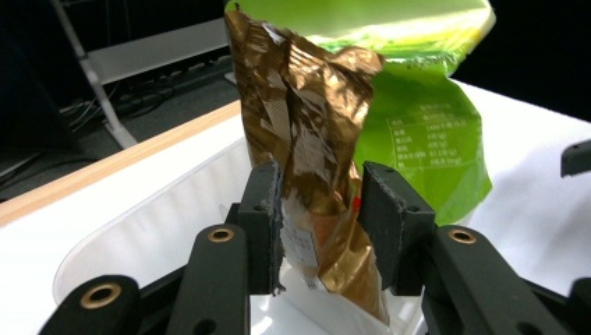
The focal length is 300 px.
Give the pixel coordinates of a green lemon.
Not in view.

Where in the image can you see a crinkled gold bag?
x=307, y=140

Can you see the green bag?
Yes.

